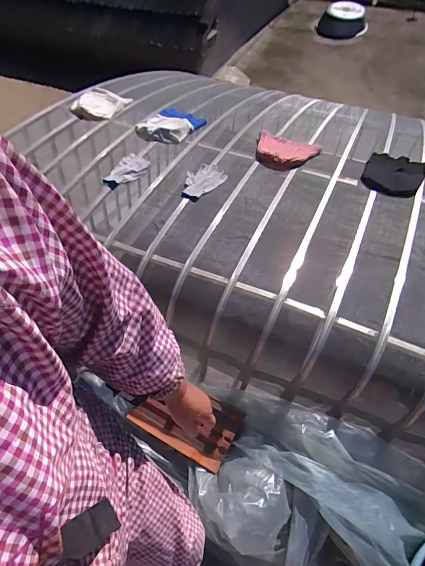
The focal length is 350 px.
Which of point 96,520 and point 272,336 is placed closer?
point 96,520

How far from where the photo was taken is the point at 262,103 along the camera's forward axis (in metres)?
2.190

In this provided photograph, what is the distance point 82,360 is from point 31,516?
0.216 meters

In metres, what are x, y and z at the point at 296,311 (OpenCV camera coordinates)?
(0.242, 0.092, 1.075)

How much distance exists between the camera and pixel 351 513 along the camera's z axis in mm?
903

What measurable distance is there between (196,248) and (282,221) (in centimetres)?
33.6

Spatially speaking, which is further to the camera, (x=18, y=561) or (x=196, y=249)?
(x=196, y=249)

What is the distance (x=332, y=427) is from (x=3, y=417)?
1.036 metres

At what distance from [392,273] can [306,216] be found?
34.0 cm

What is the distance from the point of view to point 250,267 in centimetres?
117.3

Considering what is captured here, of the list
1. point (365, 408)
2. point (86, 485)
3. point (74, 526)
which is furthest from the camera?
point (365, 408)

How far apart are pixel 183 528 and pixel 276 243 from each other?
35.35 inches

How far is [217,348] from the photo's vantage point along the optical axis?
1.139 metres

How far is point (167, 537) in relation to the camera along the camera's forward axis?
535 mm

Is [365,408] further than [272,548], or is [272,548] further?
[365,408]

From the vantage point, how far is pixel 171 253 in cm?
119.8

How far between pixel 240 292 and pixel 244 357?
8.13 inches

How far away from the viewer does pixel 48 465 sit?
0.623 feet

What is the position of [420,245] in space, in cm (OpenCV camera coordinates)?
(69.3, -11.1, 130.9)

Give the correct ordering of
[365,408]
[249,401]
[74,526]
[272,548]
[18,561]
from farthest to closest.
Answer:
[249,401]
[365,408]
[272,548]
[74,526]
[18,561]

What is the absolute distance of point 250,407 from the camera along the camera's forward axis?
1.143 m

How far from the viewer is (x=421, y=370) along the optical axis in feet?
3.127

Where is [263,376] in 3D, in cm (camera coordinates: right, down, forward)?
(15.9, 30.2, 110.9)
